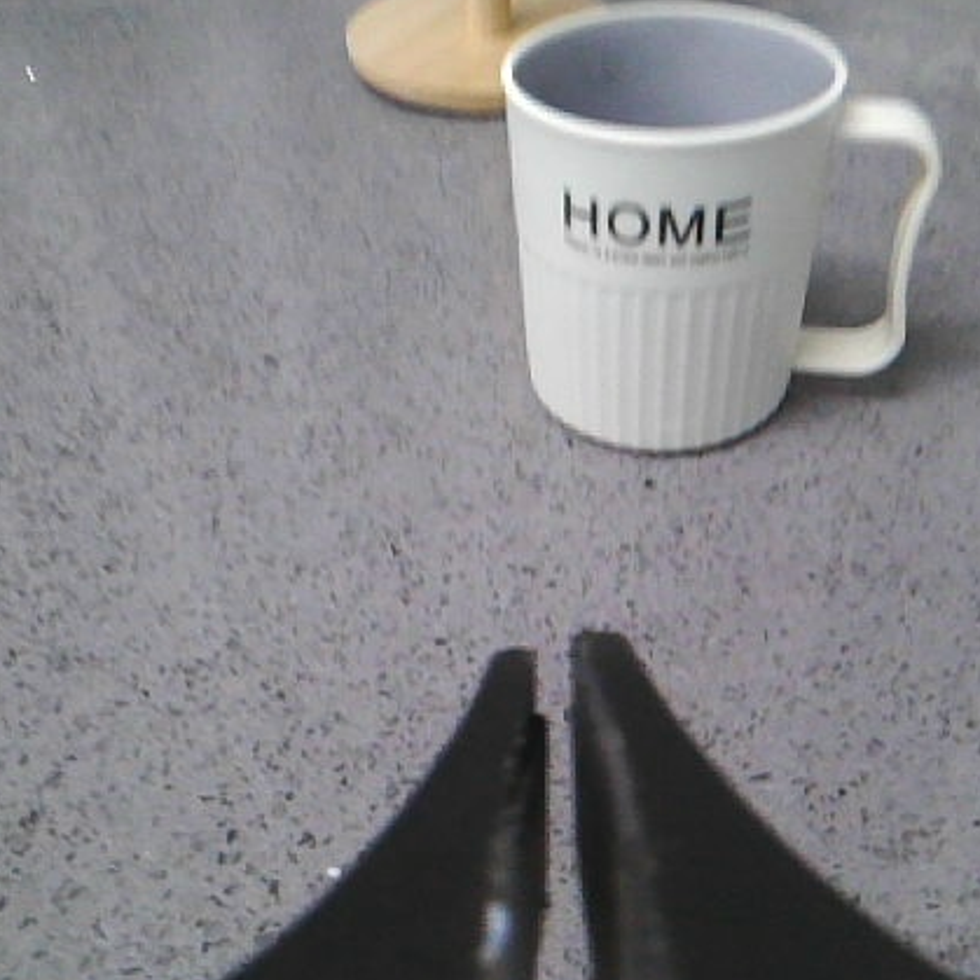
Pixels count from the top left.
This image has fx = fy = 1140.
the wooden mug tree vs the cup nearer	The cup.
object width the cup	100 mm.
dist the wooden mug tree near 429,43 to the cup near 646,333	279 mm.
